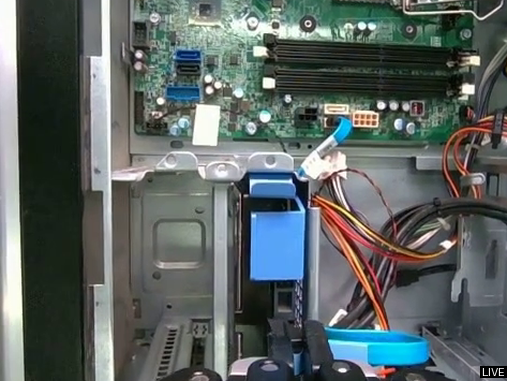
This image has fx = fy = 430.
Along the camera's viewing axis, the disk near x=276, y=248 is 16.2 cm out.
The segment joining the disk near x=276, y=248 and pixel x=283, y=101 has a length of 15.6 cm.
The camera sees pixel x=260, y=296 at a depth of 16.8 cm.
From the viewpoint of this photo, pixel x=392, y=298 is 33.6 cm away.
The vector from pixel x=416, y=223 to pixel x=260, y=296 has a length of 15.5 cm.
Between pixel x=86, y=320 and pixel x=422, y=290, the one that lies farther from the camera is pixel x=422, y=290.
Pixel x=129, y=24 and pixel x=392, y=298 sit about 28.2 cm from each other.
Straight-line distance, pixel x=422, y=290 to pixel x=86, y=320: 27.3 cm.
